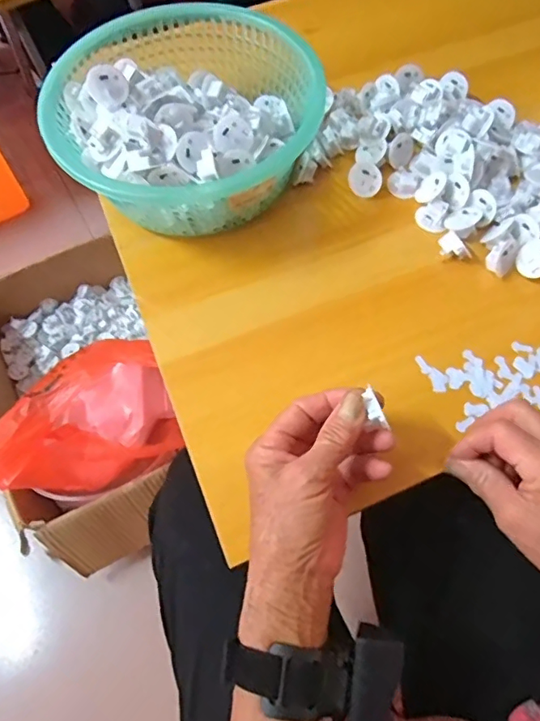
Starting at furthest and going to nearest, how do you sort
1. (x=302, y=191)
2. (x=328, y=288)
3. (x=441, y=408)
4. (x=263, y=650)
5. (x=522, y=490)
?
1. (x=302, y=191)
2. (x=328, y=288)
3. (x=441, y=408)
4. (x=522, y=490)
5. (x=263, y=650)

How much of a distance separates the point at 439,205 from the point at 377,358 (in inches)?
6.38

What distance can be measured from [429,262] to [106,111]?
0.31 meters

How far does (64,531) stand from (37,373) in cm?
34.6

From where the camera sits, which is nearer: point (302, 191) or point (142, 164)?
point (142, 164)

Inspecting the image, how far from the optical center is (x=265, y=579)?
12.11 inches

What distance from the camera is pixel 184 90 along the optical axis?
18.90 inches

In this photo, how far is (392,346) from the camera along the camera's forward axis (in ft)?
1.44

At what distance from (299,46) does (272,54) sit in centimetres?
4.0

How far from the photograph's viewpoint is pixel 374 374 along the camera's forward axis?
1.399 feet

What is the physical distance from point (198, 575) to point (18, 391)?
2.080 feet

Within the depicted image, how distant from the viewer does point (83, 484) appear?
28.78 inches

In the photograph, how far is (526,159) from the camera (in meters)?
0.49

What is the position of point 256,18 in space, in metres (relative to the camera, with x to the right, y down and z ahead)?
(-0.013, -0.319, 0.488)

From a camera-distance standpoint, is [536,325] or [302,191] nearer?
[536,325]

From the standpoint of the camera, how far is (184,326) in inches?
17.61

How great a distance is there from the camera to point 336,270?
0.47m

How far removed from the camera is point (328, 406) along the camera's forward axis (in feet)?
1.16

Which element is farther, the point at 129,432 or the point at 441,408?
the point at 129,432

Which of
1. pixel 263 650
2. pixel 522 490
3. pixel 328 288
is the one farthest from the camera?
pixel 328 288

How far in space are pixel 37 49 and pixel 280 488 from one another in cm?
106.9

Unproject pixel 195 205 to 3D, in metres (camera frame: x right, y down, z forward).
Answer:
(-0.061, -0.128, 0.435)

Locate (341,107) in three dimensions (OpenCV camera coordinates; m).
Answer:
(0.075, -0.265, 0.550)
